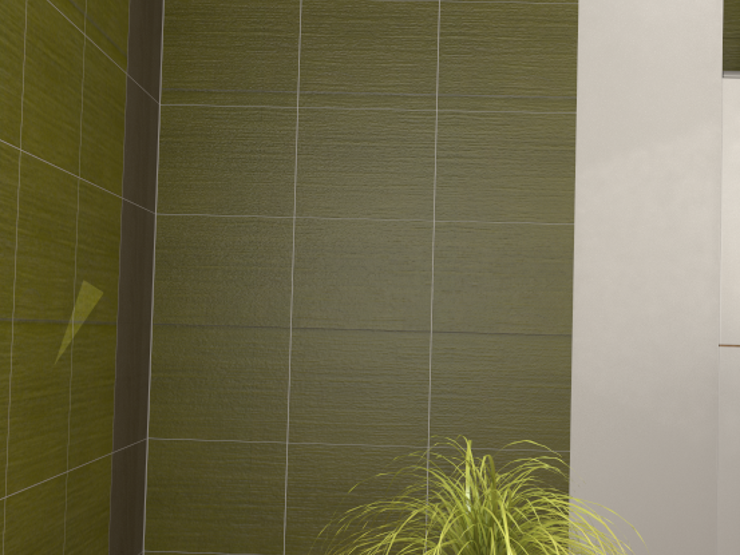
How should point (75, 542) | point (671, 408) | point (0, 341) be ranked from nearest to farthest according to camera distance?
point (0, 341) → point (75, 542) → point (671, 408)

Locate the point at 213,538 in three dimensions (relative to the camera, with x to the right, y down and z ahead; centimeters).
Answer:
(-58, 96, 439)

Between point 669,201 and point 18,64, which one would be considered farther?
point 669,201

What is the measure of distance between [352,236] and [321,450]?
2.63ft

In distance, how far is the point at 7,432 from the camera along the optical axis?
2.84 meters

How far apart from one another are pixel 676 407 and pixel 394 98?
155 cm

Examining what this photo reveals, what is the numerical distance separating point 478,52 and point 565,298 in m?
0.98

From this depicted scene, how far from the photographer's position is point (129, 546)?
164 inches

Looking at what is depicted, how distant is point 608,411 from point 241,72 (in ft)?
6.10

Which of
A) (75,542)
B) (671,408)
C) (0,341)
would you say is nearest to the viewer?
(0,341)

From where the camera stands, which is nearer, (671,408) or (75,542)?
(75,542)

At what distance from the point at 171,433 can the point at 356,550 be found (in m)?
0.81

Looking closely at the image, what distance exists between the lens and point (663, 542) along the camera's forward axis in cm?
434

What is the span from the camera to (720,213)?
4397 mm

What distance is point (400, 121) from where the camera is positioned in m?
4.44

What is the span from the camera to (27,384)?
117 inches

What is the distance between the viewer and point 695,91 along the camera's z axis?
4.41 m

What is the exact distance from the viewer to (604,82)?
4.43 m

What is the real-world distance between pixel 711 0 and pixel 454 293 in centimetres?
146

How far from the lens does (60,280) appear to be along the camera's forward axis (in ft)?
10.6

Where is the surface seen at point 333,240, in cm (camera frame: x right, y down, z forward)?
(-13, -14, 443)

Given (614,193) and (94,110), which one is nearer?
(94,110)

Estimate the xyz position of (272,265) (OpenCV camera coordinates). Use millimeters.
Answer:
(-365, -45, 4426)
